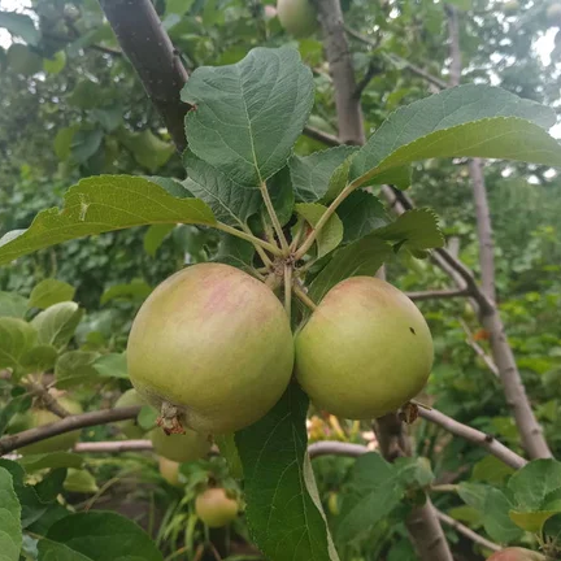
<question>How far is the green leaf at pixel (501, 140) from me, looking through this camera in cm?</question>
<answer>about 29.2 cm</answer>
<question>How far is the green apple at pixel (211, 348) from me, looking through this camera in cm?</question>
<answer>about 30.2 cm</answer>
<question>How far is the spot at pixel (230, 139) from me, looking through this camera in cm?</question>
<answer>about 35.0 cm</answer>
<question>How far is the spot at pixel (359, 409) from me, looking through this camera in cm?</question>
<answer>about 32.1 cm</answer>
<question>How far is the spot at pixel (231, 324) from me, looking through this camera in cm?</question>
<answer>about 30.4 cm</answer>
<question>How far is the spot at pixel (222, 96) from me, looking through this camera in cm?</question>
<answer>about 35.4 cm</answer>
<question>In the actual world, the spot at pixel (359, 409) is how far from the green leaf at pixel (501, 140) in cm?</question>
<answer>about 11.1 cm</answer>
<question>How far is the green apple at pixel (211, 348) to the spot at pixel (231, 324) in cm?</question>
<answer>about 1.2 cm</answer>
